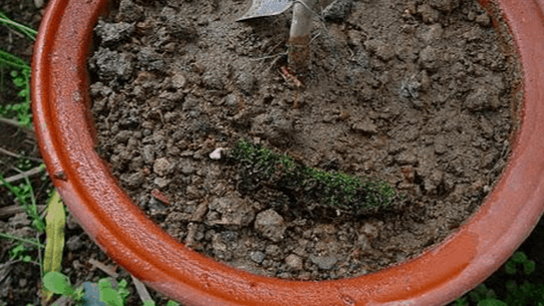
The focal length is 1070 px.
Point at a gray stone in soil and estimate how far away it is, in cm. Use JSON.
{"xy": [230, 211], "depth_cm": 73.6}
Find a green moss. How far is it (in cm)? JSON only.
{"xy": [315, 181], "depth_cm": 74.1}
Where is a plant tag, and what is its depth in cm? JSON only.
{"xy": [271, 3], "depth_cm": 79.3}
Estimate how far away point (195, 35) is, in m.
0.805
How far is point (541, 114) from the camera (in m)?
0.744
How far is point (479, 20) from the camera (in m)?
0.801
